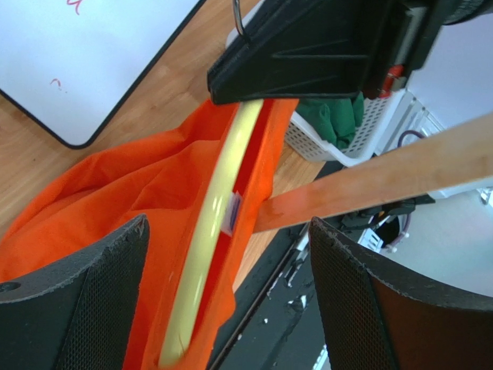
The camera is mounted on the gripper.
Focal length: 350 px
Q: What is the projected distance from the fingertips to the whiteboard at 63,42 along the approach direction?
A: About 29.0 cm
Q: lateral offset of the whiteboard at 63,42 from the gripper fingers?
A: 19.3 cm left
